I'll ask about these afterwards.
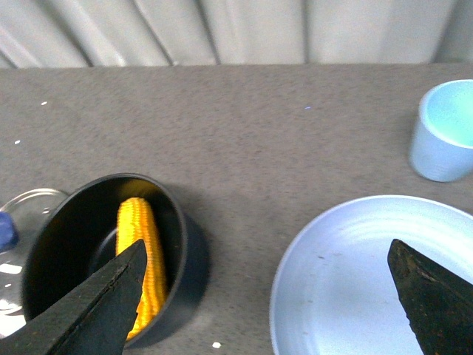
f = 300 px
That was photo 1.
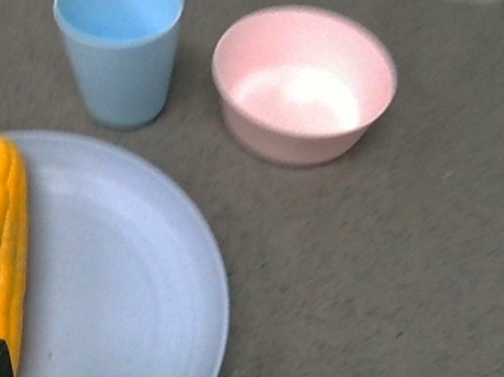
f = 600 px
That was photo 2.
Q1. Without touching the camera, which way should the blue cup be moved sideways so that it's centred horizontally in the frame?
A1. Right

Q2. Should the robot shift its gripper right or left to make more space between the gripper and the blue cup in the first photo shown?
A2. Left

